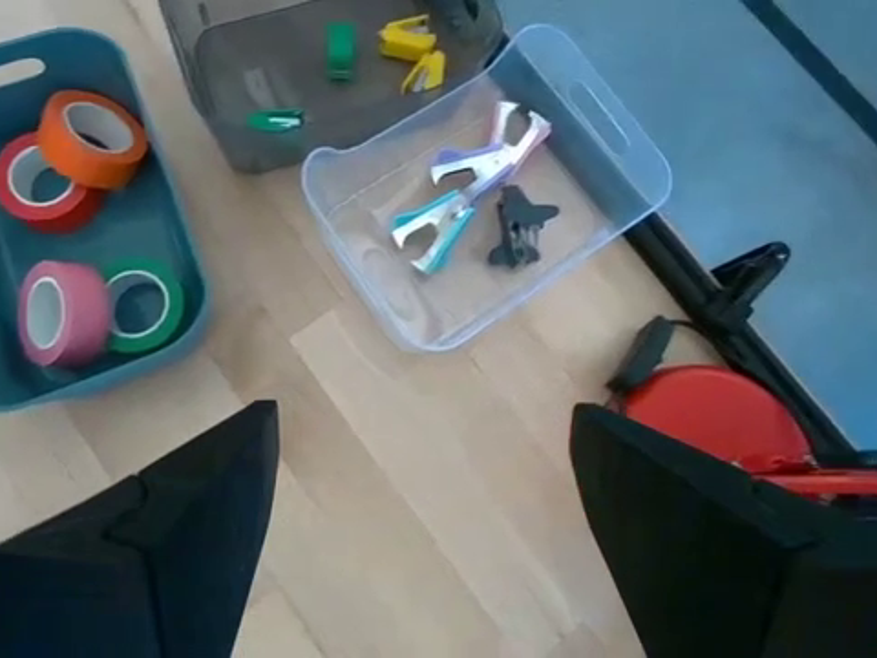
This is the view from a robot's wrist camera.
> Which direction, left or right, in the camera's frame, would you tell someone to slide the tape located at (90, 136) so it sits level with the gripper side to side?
Right
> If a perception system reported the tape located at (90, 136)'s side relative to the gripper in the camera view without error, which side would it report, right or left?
Left
